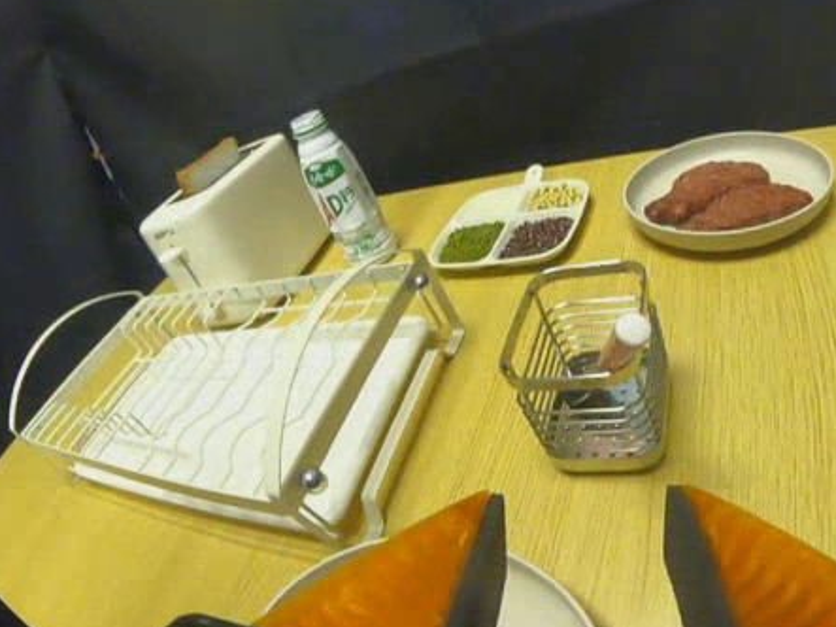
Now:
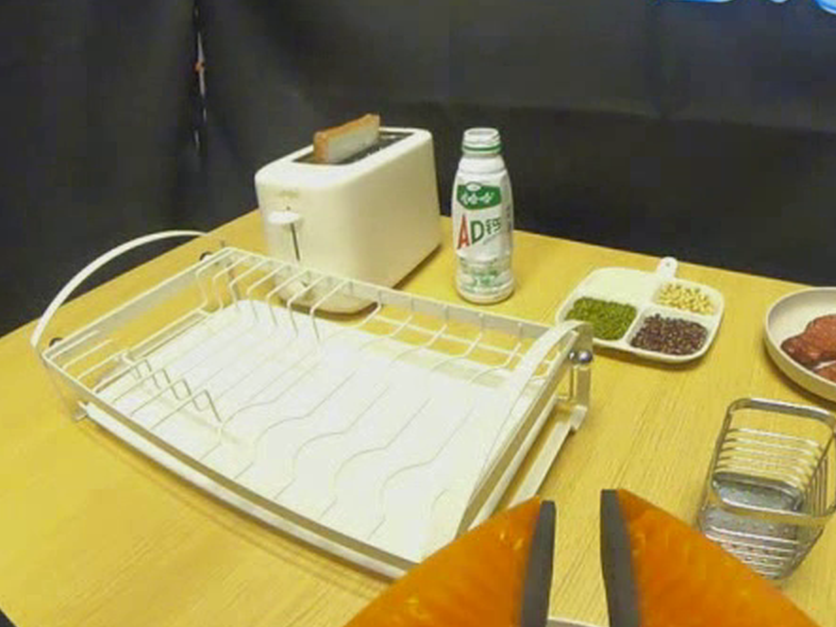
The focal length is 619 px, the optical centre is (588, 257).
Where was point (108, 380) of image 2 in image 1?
[86, 441]
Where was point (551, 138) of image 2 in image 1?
[404, 97]
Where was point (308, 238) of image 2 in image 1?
[197, 264]
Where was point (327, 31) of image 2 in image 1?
[180, 77]
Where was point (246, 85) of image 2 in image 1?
[140, 156]
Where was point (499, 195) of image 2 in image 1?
[341, 165]
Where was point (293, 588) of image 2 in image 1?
[239, 563]
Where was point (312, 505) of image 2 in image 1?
[246, 483]
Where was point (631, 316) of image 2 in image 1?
[499, 231]
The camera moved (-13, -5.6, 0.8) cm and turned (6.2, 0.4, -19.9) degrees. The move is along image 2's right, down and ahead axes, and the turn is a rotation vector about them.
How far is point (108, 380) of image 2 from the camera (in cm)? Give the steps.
Match in image 1: (86, 441)
Lens distortion: too large to triangulate
Depth ≈ 43.0 cm
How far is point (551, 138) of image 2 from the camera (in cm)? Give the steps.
Match in image 1: (404, 97)
Lens distortion: too large to triangulate
Depth ≈ 83.9 cm
